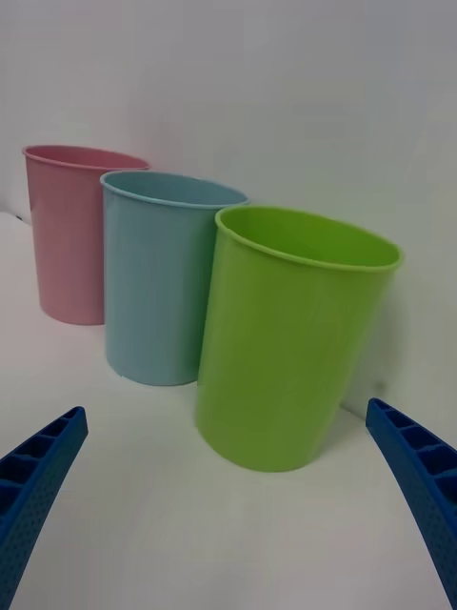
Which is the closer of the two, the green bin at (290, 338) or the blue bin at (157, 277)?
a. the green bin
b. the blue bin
a. the green bin
